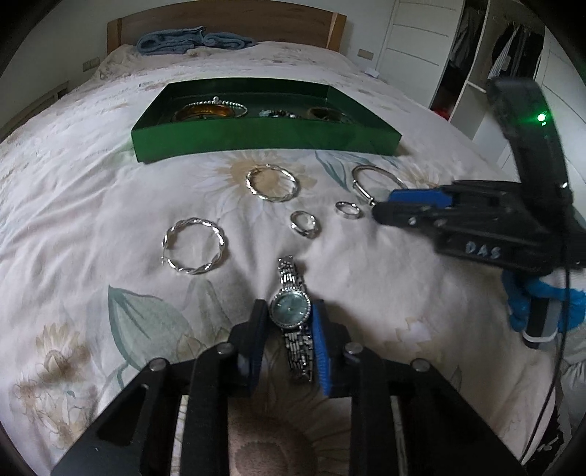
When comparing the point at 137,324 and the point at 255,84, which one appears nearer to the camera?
the point at 137,324

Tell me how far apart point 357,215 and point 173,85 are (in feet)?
1.191

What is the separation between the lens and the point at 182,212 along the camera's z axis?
5.45 inches

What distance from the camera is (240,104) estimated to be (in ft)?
0.933

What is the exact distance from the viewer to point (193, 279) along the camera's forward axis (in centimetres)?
11.4

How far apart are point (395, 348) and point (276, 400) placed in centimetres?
6.9

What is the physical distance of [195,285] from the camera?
112 millimetres

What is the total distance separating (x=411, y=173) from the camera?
235 mm

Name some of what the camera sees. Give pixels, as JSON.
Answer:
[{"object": "tall black housing", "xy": [527, 136]}, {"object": "thin black cable", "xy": [553, 386]}]

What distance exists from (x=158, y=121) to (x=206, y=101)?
0.099 meters

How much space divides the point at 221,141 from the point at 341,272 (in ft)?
0.512

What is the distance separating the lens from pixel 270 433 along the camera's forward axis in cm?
7.2

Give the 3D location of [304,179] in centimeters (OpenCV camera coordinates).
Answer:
(1.2, -5.5, 18.1)

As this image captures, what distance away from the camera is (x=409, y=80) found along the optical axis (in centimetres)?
130.2

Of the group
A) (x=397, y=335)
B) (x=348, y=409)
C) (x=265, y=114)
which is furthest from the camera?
(x=265, y=114)

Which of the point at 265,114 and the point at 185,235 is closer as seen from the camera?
the point at 185,235

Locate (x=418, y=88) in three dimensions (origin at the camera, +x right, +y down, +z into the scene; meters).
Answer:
(1.030, -1.265, 1.251)

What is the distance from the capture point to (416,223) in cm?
13.6
